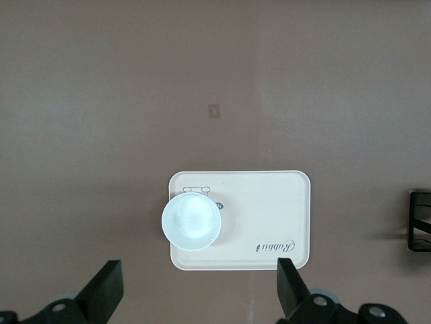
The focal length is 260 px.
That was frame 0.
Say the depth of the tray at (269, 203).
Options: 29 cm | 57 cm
57 cm
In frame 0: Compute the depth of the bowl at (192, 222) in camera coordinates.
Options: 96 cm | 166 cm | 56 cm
56 cm
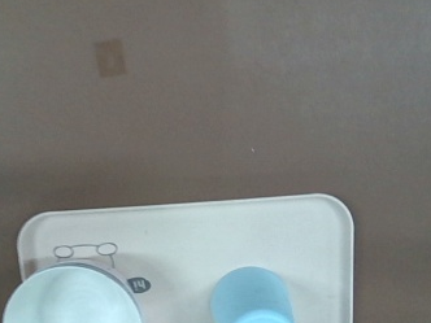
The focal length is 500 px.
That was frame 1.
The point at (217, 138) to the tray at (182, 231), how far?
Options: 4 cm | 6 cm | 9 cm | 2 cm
9 cm
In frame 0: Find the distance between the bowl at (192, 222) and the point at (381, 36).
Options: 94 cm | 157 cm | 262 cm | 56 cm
56 cm
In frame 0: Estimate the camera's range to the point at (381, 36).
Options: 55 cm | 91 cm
55 cm
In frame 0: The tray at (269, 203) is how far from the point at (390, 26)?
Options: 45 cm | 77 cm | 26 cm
45 cm
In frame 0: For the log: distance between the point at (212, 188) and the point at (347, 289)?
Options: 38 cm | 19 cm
38 cm
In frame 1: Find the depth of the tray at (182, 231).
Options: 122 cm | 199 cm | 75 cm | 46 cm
46 cm
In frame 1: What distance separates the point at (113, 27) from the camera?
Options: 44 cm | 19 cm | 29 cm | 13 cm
44 cm
